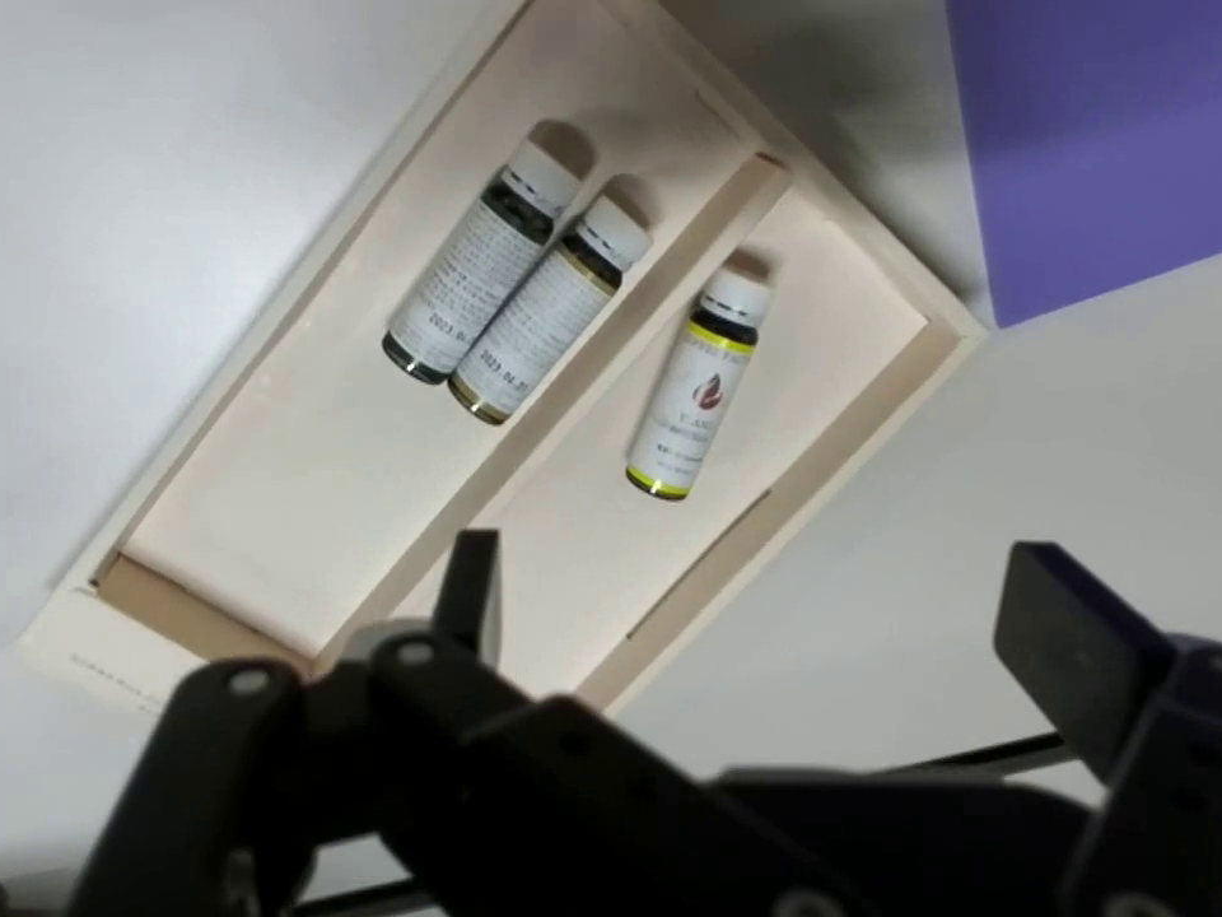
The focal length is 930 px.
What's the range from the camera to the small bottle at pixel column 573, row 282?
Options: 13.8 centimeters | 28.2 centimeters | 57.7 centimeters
28.2 centimeters
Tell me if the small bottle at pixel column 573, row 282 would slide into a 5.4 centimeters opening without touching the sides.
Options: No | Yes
Yes
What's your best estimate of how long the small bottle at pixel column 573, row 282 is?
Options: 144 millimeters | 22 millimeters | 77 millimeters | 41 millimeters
77 millimeters
